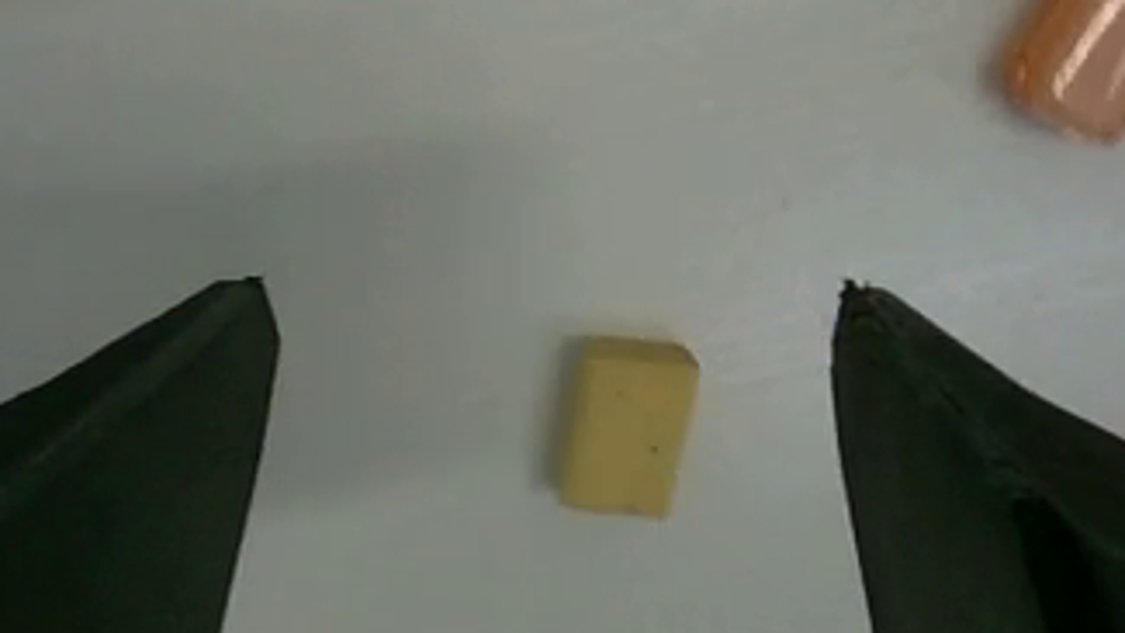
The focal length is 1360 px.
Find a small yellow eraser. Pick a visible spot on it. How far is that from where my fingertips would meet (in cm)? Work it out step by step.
Where the fingertips would meet: pixel (539, 312), depth ~ 14.9 cm
Small yellow eraser: pixel (631, 409), depth ~ 26.3 cm
Forward = object depth - fingertip depth = 26.3 - 14.9 = 11.4 cm
Right of the fingertips ~ 1.3 cm
Down from the fingertips ~ 3.3 cm
Distance = sqrt(forward**2 + right**2 + down**2) = sqrt(11.4**2 + 1.3**2 + 3.3**2) = 11.9 cm
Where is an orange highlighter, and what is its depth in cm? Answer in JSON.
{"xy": [1085, 57], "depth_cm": 26.2}
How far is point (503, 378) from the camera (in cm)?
26.6
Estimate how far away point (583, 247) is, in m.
0.263
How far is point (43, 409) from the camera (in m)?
0.103
